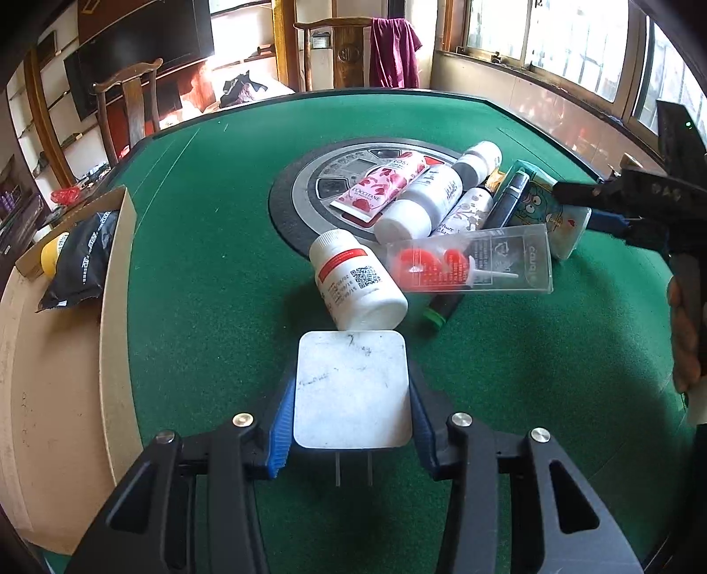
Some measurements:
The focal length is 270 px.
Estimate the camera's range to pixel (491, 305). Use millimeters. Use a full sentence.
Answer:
The depth of pixel (491, 305) is 148 mm.
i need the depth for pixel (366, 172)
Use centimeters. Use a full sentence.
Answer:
Measured from the camera, pixel (366, 172) is 22.9 cm away.
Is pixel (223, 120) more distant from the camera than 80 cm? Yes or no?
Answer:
No
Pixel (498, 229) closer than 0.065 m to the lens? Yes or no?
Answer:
No
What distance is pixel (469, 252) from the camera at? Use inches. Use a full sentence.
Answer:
Pixel (469, 252) has a depth from the camera of 4.8 in.
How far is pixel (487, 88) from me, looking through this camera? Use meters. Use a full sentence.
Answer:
The z-distance from the camera to pixel (487, 88) is 1.081 m.
